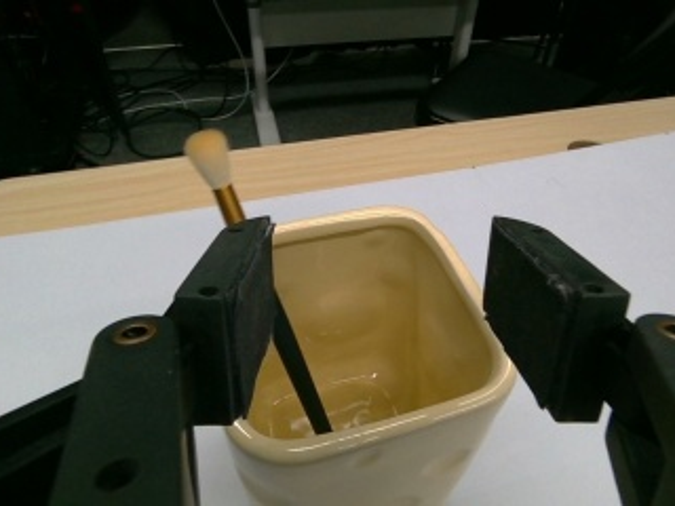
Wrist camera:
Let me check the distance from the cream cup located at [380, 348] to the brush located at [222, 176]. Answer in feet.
Straight line: 0.4 feet.
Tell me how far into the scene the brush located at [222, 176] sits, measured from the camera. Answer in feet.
About 0.5 feet from the camera.
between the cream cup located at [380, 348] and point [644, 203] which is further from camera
Point [644, 203] is farther.
